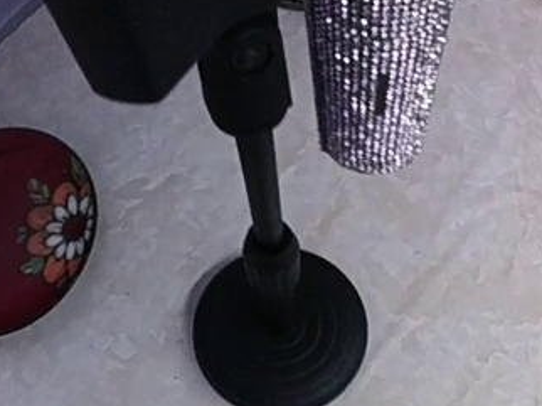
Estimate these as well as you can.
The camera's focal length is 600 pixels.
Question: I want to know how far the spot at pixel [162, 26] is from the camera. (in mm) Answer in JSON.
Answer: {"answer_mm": 92}

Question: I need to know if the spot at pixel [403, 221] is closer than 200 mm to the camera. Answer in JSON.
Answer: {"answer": false}

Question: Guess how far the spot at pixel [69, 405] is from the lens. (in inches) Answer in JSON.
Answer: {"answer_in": 14.1}

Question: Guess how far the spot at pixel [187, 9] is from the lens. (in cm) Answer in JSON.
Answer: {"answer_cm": 9.4}

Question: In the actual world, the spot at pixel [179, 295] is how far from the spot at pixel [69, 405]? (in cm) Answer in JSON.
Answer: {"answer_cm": 10.4}

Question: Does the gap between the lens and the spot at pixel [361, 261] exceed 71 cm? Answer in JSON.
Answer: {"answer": false}

